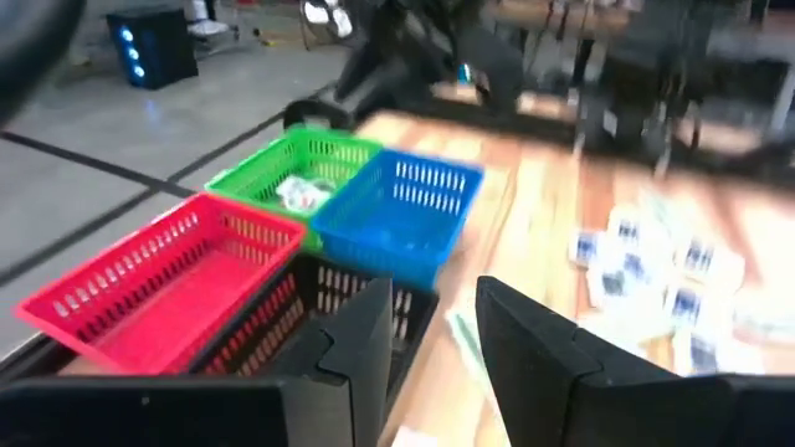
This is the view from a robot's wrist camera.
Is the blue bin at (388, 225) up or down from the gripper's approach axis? down
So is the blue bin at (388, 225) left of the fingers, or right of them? left
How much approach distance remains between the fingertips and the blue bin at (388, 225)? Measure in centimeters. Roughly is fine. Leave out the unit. 29
